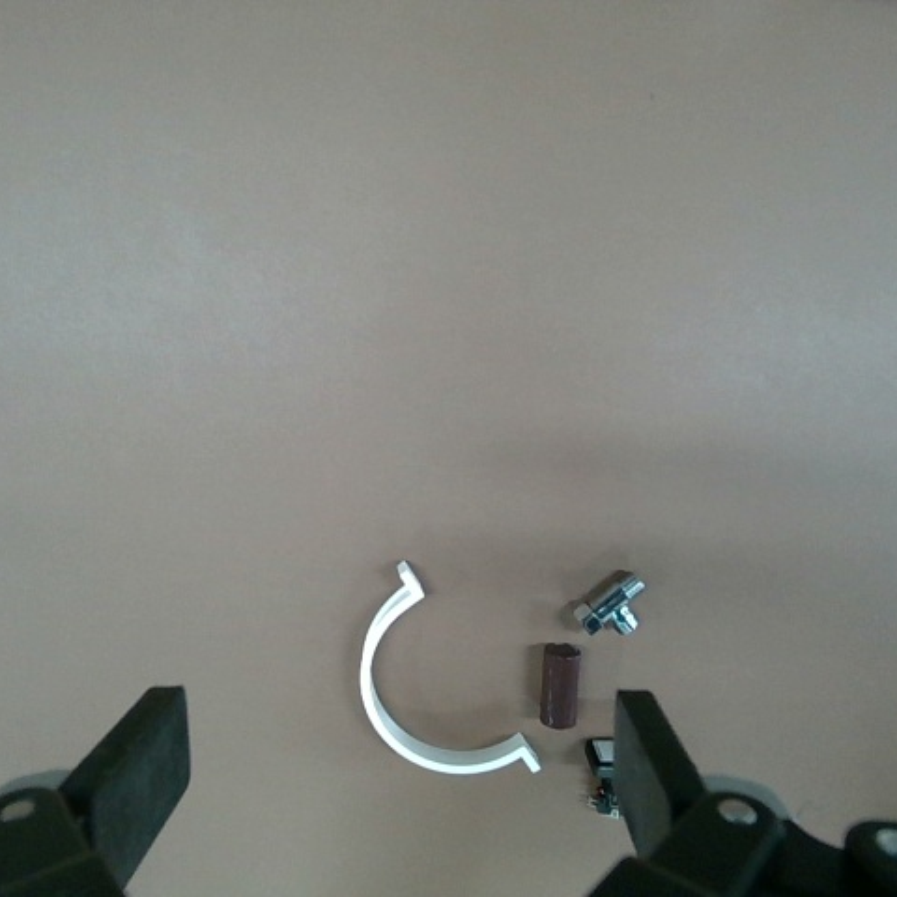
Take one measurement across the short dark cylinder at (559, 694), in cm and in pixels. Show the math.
Actual span ≈ 6.6 cm
Edges: (558, 728), (562, 644)
Span in pixels = √((562 - 558)² + (728 - 644)²) = 84 px
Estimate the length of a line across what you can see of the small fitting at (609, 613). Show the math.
Actual span ≈ 5.7 cm
Edges: (590, 633), (642, 581)
Span in pixels = √((642 - 590)² + (633 - 581)²) = 74 px
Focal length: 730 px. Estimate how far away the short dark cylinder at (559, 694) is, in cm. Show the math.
Distance = focal length · actual span / span in pixels = 730 · 6.6 / 84 = 57.4 cm
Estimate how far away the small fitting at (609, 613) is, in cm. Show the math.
Distance = focal length · actual span / span in pixels = 730 · 5.7 / 74 = 56.2 cm
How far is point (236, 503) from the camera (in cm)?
55.7
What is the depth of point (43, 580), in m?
0.554
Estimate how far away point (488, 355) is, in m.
0.556
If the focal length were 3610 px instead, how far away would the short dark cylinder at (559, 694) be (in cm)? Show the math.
Distance = focal length · actual span / span in pixels = 3610 · 6.6 / 84 = 283.6 cm
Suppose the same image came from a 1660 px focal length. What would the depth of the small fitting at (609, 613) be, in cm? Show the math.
Distance = focal length · actual span / span in pixels = 1660 · 5.7 / 74 = 127.9 cm
